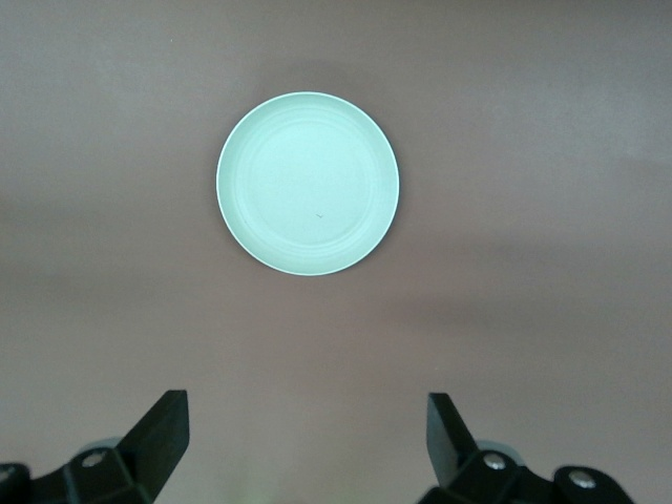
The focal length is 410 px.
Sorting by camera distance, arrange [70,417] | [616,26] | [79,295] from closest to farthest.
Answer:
[616,26]
[79,295]
[70,417]

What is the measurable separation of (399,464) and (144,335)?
42.5 cm

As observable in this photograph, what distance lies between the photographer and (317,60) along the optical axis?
492mm

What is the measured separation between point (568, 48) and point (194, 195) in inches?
19.71

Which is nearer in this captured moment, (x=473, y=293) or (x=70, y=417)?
(x=473, y=293)

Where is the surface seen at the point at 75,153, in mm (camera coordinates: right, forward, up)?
(-338, 516, 128)

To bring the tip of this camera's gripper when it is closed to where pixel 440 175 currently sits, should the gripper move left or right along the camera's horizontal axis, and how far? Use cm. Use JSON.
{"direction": "right", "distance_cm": 14.2}

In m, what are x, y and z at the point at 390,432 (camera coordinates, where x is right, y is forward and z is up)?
(0.077, 0.604, -0.266)

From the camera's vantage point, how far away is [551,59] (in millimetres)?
493

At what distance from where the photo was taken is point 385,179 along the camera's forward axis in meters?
0.512

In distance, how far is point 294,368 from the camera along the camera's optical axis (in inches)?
22.90

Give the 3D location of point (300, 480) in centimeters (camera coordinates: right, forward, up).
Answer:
(-5.9, 62.5, -35.1)

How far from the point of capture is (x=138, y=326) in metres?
0.570

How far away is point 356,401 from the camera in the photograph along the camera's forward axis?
0.593 meters

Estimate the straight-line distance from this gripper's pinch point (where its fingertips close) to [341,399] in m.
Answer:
0.455

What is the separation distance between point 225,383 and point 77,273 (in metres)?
0.255

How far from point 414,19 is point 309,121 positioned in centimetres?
17.3

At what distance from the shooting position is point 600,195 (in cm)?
53.0

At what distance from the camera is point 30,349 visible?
0.578 metres

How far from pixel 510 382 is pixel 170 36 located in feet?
2.115

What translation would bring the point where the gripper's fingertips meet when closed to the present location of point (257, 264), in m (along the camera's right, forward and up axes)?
(-0.099, 0.386, 0.046)

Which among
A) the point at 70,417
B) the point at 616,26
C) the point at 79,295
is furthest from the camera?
the point at 70,417

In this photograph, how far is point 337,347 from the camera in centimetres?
57.4

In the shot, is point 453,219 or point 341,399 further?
point 341,399

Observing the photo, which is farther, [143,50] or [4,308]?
[4,308]

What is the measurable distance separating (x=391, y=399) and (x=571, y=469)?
1.695 feet

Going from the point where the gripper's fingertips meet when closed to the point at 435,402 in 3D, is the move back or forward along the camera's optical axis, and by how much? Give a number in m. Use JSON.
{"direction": "back", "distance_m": 0.027}
